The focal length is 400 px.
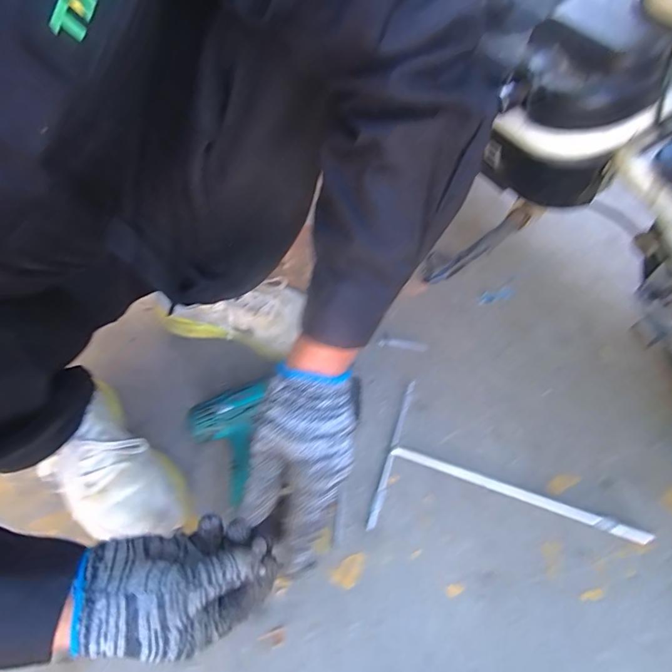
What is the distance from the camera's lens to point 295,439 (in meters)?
0.295

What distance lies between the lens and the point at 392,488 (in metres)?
0.487

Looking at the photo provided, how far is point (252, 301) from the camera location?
1.771 feet

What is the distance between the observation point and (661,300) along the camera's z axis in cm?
37.5

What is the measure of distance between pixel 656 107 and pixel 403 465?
0.465m

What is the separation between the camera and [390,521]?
1.544ft

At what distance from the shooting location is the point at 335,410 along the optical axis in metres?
0.313

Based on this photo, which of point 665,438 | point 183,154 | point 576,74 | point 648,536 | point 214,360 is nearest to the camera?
point 183,154

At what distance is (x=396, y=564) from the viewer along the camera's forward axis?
1.472ft

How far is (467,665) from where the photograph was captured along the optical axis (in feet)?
1.307

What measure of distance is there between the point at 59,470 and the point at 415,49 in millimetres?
511

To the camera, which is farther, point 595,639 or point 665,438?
point 665,438

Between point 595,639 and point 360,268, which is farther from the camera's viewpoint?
point 595,639

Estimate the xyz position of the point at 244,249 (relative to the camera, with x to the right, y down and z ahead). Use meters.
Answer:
(-0.099, -0.093, 0.437)

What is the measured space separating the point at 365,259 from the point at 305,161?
14.3 centimetres

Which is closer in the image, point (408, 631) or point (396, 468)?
point (408, 631)

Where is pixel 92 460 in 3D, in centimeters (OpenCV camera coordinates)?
(-26.5, 13.6, 43.9)

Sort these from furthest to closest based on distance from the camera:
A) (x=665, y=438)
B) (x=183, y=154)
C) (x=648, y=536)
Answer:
(x=665, y=438)
(x=648, y=536)
(x=183, y=154)

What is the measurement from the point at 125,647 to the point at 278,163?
0.380 m

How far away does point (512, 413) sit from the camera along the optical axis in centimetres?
53.6

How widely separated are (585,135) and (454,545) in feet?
1.521

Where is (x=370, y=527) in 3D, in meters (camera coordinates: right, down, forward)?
(0.039, 0.221, 0.465)

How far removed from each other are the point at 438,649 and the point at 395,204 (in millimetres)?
431
